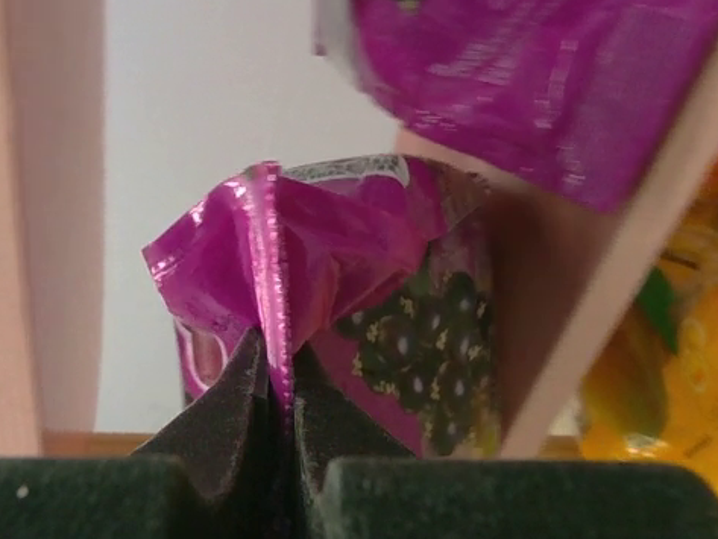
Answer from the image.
depth at the spot at pixel column 46, row 64: 15.5 centimetres.
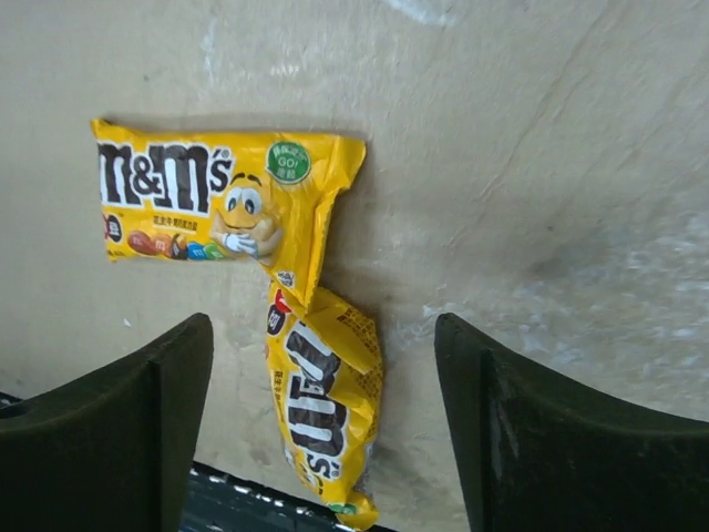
depth at the spot at pixel column 591, row 481: 6.4 centimetres.
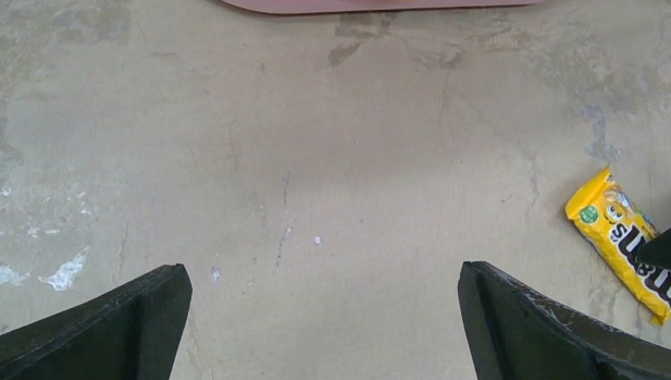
depth at the spot at pixel column 72, row 72: 32.0 centimetres.
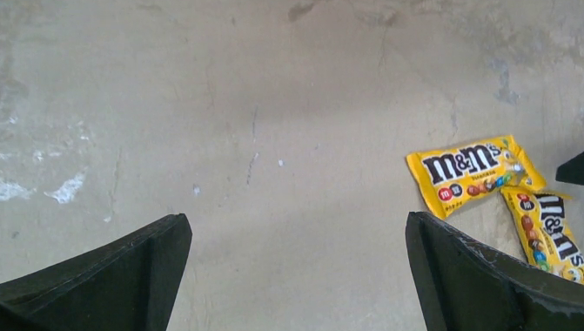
depth at the spot at pixel column 455, row 74: 38.4 centimetres.
